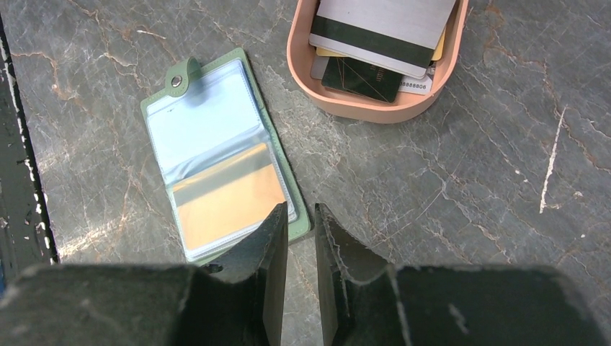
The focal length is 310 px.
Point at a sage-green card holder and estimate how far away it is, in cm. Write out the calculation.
Pixel: (215, 140)
Edges: (161, 172), (277, 137)
Size in pixels = √((277 − 161)² + (172 − 137)²) = 121 px
True size ≈ 10.0 cm
Distance from the camera = focal length × true size ÷ size in pixels = 310 × 10.0 ÷ 121 = 25.6 cm
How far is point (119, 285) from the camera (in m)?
0.032
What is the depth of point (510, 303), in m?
0.031
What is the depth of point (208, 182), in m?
0.240
